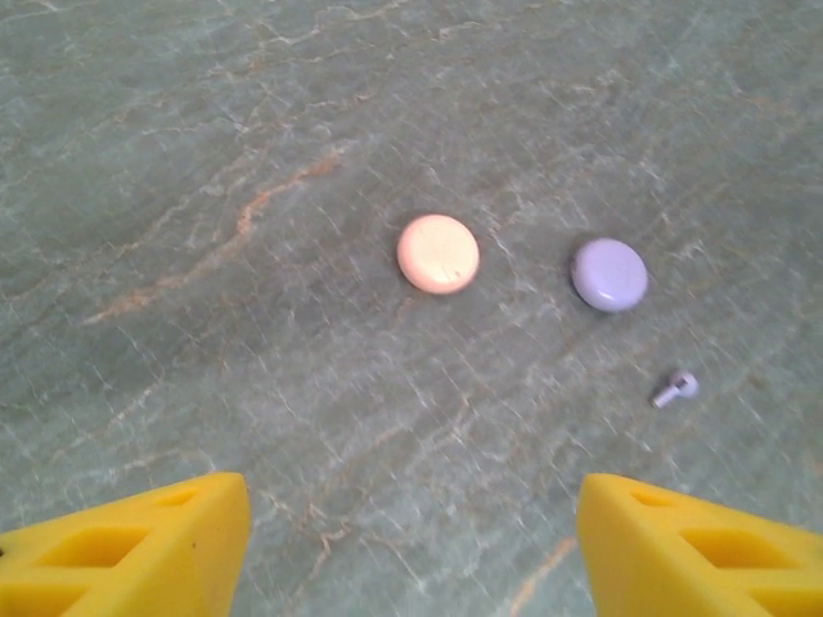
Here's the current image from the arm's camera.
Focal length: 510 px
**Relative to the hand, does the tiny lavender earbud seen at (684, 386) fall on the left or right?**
right

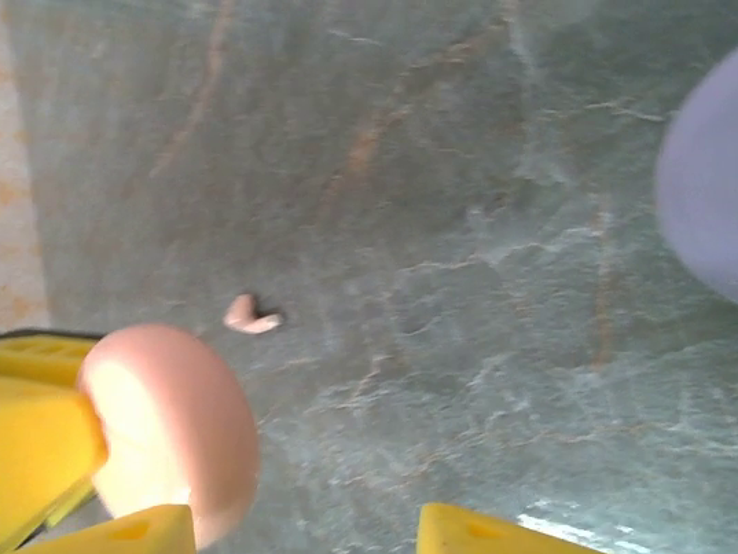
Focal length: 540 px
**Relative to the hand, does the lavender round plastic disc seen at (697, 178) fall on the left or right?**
right

